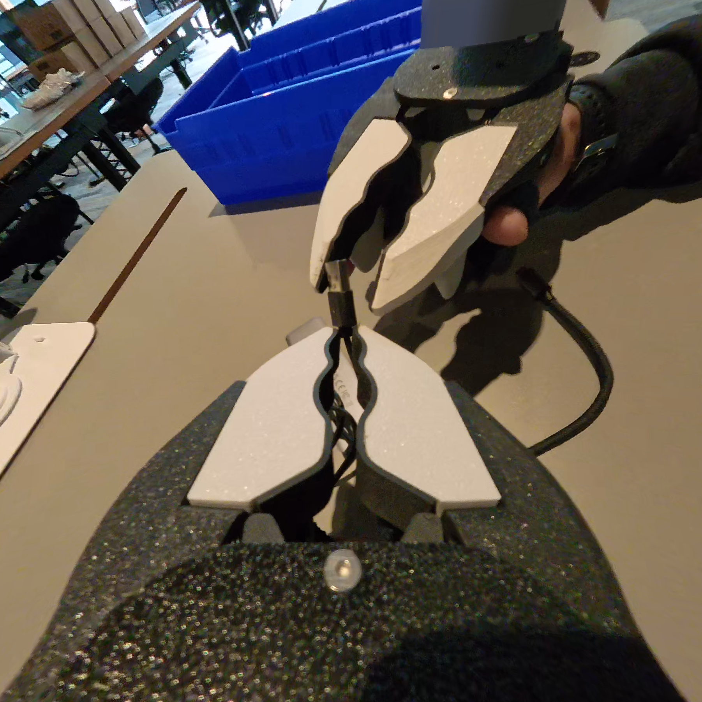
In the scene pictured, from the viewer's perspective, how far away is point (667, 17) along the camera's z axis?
72.92 inches

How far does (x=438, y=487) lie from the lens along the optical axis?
67mm

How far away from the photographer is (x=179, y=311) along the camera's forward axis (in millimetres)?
321

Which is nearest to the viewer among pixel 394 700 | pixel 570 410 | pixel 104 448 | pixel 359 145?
pixel 394 700

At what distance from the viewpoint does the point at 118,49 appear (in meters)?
1.929

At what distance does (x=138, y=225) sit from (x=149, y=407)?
13.36 inches

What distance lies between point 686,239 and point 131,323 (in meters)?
0.471

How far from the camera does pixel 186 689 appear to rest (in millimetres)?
37

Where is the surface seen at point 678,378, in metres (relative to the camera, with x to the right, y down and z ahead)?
(0.171, 0.014, 0.168)

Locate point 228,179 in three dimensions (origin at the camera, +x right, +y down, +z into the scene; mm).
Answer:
(-146, -204, 375)

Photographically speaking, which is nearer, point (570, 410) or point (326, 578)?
point (326, 578)

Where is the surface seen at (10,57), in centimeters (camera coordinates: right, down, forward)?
(-507.7, -436.3, 468.0)

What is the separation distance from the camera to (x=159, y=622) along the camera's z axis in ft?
0.140

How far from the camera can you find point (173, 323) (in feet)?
1.026

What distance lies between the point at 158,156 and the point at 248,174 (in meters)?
0.379

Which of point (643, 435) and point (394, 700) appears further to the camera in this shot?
point (643, 435)

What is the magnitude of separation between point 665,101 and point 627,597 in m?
0.277

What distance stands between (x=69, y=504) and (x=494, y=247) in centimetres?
37.7

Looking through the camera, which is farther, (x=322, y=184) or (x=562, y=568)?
(x=322, y=184)

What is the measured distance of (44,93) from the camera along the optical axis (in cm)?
160.5

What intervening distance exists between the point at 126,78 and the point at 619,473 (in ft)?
8.563

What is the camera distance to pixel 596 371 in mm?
180

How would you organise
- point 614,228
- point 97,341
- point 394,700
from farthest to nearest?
point 97,341
point 614,228
point 394,700
